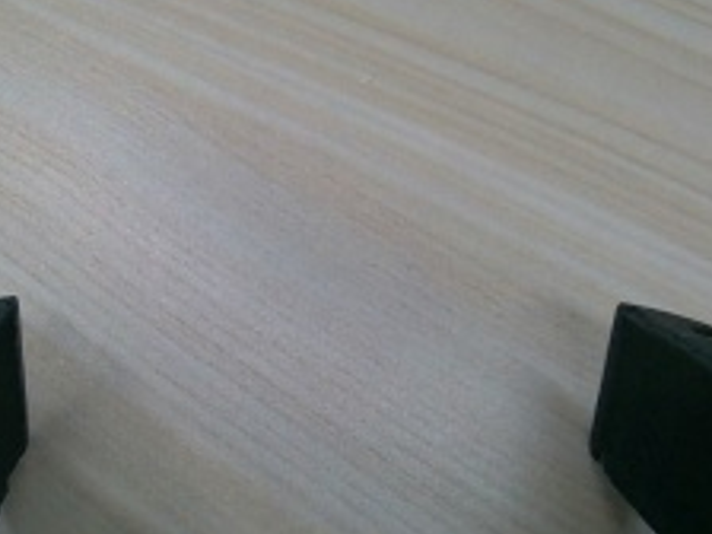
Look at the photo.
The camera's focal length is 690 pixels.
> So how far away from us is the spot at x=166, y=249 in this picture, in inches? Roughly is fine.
5 inches
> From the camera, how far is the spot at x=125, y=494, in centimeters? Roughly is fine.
10 centimeters
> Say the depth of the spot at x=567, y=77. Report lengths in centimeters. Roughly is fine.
15 centimeters
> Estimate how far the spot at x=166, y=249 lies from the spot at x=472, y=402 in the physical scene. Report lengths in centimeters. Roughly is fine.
6 centimeters
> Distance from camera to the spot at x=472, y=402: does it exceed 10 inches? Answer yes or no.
No
